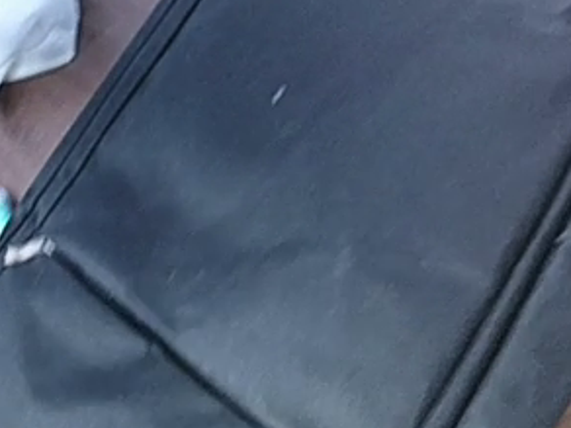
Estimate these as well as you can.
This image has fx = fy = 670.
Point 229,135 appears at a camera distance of 35.4 centimeters.
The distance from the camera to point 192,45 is 38.9 centimeters.
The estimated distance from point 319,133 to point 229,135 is 5.2 centimeters.
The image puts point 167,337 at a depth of 33.2 centimeters.
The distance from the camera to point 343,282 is 30.9 centimeters.
